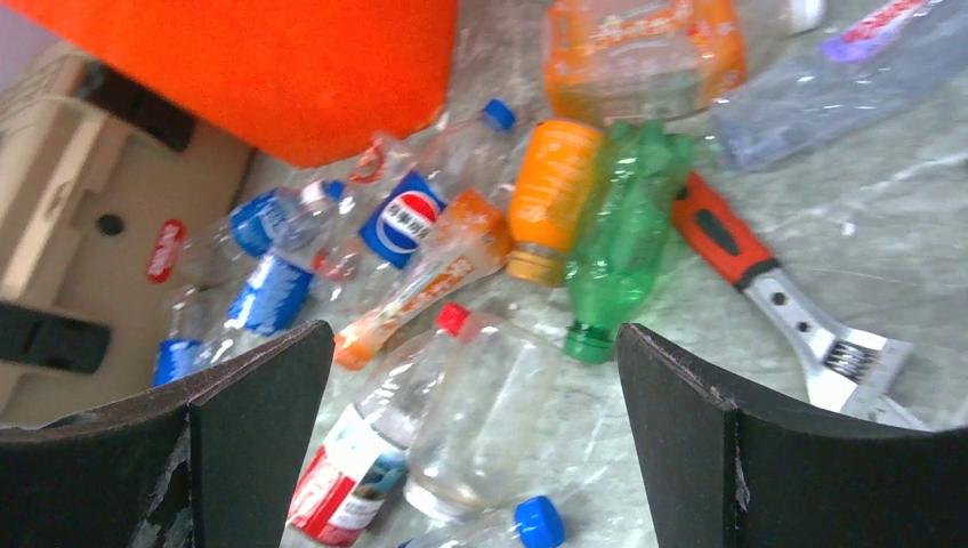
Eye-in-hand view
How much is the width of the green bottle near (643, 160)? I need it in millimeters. Around 56 mm across.
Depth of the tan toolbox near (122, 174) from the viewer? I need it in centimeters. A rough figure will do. Its depth is about 52 cm.
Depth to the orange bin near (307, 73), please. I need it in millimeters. The camera is 444 mm from the orange bin near (307, 73).
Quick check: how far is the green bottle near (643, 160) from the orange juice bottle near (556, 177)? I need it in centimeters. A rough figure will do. 6 cm
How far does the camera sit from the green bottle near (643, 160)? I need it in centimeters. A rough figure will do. 31 cm, roughly.
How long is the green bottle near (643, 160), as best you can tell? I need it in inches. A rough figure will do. About 6 in, I think.
